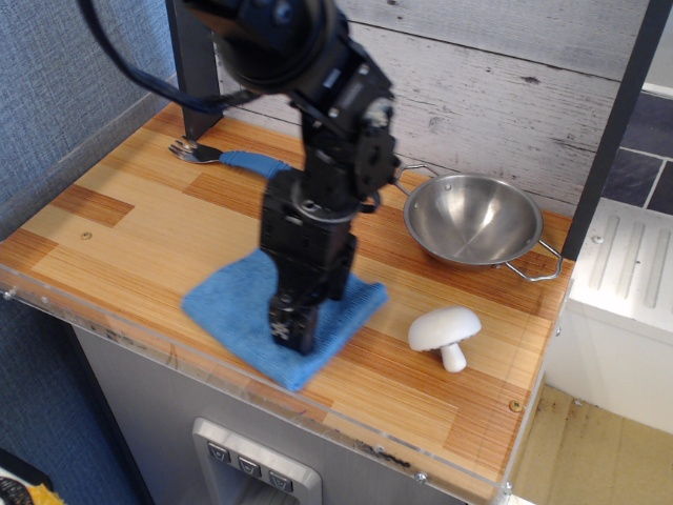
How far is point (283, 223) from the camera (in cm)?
37.4
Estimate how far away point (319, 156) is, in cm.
34.0
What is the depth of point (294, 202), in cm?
36.0
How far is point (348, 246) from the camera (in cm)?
42.7
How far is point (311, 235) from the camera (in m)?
0.37
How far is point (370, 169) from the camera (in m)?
0.34
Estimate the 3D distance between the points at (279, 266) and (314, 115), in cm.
12.9
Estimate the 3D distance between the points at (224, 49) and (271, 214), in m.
0.13
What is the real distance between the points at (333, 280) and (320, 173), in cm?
11.9
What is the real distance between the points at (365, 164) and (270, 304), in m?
0.11
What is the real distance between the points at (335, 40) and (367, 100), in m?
0.06
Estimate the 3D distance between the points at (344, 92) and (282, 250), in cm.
13.4
